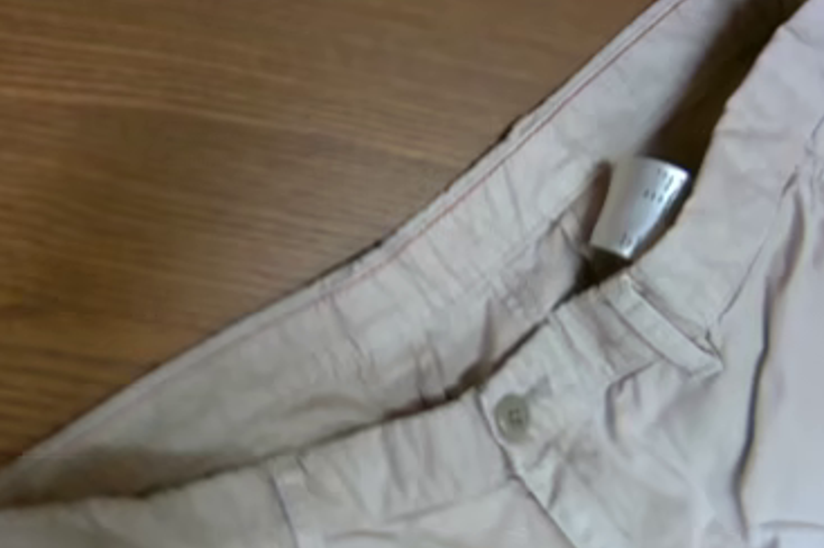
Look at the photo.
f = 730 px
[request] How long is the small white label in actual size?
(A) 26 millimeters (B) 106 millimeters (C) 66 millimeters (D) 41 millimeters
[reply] D
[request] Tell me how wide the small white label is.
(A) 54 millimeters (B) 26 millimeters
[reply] B
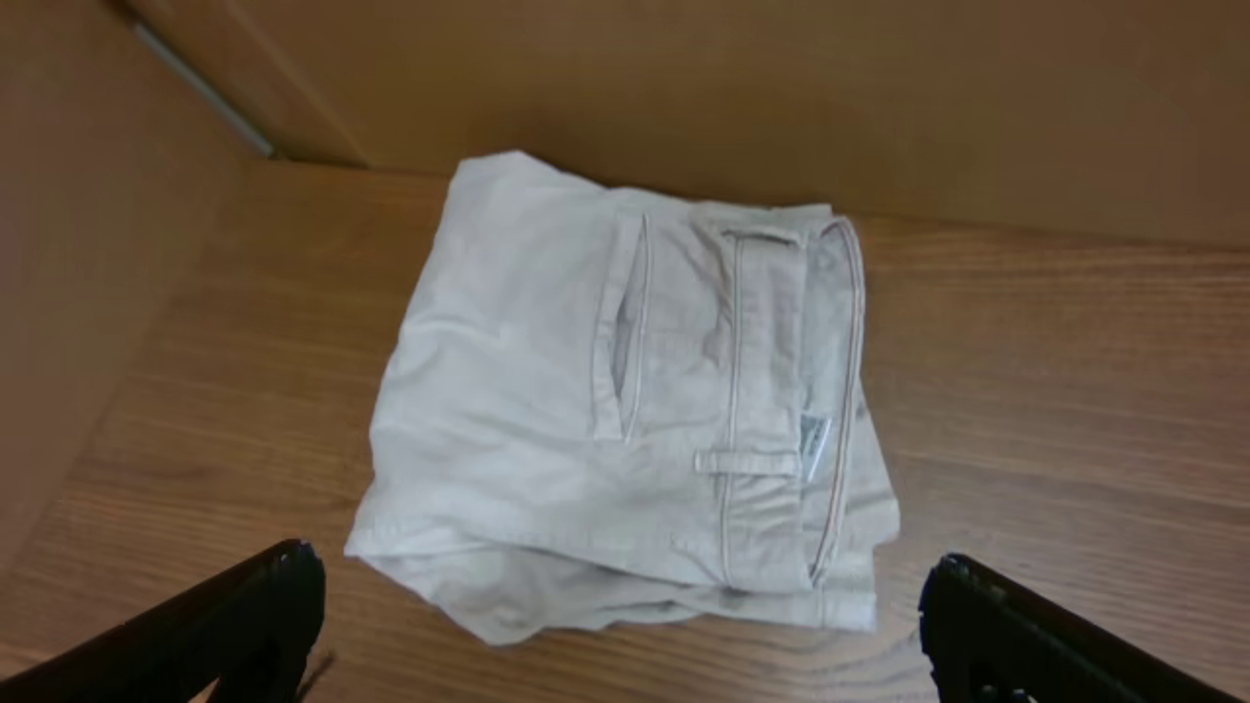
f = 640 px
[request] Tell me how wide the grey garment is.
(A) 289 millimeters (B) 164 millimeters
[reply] A
